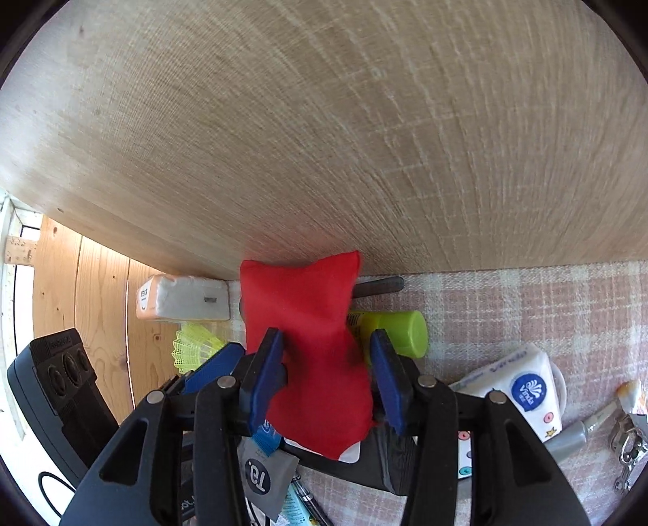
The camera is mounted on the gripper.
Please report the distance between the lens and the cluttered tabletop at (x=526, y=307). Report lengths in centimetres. 11.3 cm
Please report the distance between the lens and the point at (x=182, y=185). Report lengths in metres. 0.100 m
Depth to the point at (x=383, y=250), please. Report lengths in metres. 0.138 m
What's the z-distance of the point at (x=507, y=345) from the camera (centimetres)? 11.7 cm
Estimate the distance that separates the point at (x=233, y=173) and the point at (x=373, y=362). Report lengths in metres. 0.104 m
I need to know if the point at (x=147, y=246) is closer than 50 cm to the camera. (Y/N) Y
